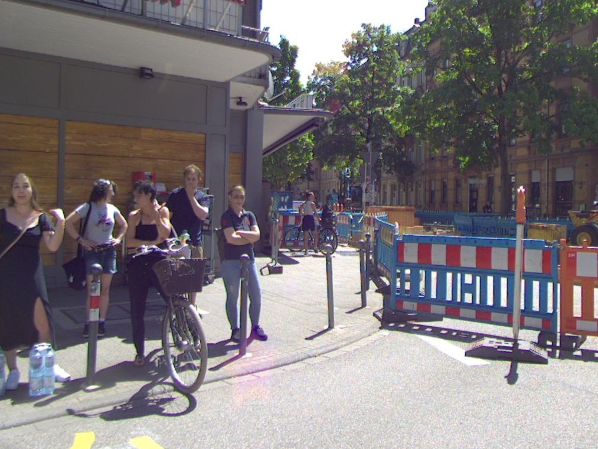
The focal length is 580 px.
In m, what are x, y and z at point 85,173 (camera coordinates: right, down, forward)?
(-3.29, -0.76, 9.06)

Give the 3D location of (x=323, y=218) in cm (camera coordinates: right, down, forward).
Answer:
(66, -16, 1563)

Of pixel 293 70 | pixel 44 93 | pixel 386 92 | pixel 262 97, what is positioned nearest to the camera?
pixel 44 93

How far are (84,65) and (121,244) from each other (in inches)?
153

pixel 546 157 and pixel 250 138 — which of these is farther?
pixel 546 157

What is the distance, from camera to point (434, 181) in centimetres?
5243

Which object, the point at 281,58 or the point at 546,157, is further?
the point at 546,157

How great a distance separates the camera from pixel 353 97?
182 ft

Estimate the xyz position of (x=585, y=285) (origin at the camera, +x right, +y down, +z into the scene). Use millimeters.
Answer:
(5134, 1042, 10339)

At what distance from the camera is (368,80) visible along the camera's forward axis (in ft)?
182

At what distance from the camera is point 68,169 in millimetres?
8904

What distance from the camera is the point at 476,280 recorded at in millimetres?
10740

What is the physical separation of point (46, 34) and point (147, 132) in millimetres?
2157

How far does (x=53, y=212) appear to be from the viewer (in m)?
4.89

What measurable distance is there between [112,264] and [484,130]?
2749cm

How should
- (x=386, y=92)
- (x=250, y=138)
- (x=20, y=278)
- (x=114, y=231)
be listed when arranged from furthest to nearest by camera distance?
(x=386, y=92) → (x=250, y=138) → (x=114, y=231) → (x=20, y=278)

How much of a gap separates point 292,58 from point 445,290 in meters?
4.55

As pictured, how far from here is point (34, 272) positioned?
4747 millimetres

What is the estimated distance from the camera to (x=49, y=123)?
342 inches

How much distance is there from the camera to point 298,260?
42.7 feet

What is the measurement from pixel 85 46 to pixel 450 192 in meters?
44.4

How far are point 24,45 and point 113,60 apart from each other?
130 centimetres

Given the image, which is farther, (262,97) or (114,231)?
(262,97)
